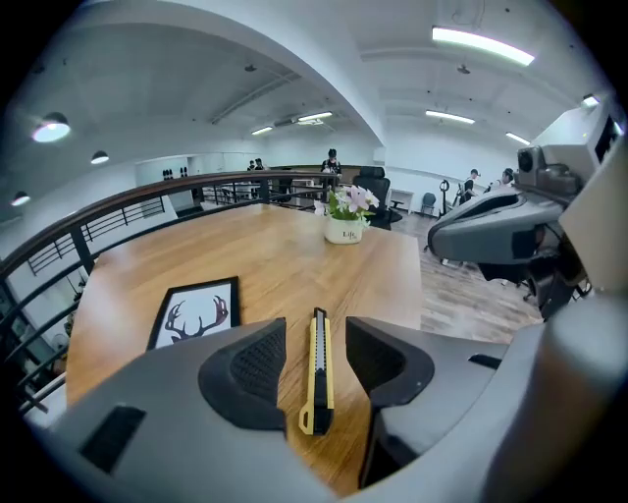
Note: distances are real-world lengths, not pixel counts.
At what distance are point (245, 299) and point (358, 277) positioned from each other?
238 millimetres

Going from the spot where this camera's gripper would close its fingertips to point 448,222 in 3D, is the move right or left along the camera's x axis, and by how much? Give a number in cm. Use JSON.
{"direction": "right", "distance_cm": 10.5}

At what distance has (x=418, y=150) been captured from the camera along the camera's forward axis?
3514 millimetres

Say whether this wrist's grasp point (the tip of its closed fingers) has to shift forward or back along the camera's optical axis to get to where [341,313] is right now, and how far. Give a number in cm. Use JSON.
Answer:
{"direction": "forward", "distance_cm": 12.4}

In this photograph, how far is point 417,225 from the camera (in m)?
3.367

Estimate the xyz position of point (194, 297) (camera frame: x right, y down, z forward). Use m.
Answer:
(-0.221, 0.087, 0.224)

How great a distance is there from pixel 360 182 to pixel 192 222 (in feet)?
6.504

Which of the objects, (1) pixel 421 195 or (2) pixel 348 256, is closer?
(2) pixel 348 256

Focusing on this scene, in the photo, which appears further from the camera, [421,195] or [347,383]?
[421,195]

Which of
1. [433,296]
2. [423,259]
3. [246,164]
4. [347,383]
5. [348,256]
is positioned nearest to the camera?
[347,383]

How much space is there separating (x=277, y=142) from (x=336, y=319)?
6991mm

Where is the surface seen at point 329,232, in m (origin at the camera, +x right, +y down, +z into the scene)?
(0.049, -0.057, 0.474)

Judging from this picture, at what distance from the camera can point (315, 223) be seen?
646mm

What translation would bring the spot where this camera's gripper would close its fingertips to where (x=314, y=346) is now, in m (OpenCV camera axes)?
(-0.008, 0.071, 0.062)

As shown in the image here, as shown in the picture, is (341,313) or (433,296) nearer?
(341,313)

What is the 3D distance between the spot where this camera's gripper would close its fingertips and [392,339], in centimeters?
5.5

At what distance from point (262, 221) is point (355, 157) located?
5359mm

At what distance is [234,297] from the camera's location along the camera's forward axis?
238mm

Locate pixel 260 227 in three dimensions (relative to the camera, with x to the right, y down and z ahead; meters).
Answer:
(-0.218, -0.092, 0.578)

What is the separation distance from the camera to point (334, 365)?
0.520 ft

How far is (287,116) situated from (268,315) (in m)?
6.181

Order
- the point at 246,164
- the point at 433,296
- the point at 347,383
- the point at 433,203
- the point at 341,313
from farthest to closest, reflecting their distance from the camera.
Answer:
the point at 246,164 → the point at 433,203 → the point at 433,296 → the point at 341,313 → the point at 347,383

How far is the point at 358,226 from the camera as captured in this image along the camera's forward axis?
45.3cm

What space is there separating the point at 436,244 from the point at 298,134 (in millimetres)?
6648

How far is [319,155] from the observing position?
16.401ft

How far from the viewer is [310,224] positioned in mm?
635

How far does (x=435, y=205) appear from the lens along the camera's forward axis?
3.806 meters
